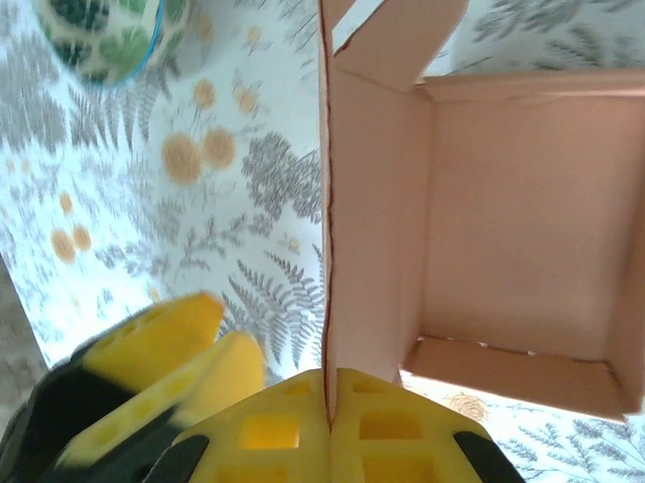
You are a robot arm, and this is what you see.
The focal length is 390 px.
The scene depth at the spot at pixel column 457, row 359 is 9 inches.
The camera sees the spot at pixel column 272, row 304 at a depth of 12 inches.
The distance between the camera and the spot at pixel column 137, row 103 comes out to 12 inches.
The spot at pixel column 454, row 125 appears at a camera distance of 8 inches.
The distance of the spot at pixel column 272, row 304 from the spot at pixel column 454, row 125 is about 7 inches.
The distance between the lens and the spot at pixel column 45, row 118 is 15 inches.
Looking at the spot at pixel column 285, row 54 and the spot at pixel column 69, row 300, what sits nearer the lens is the spot at pixel column 285, row 54.
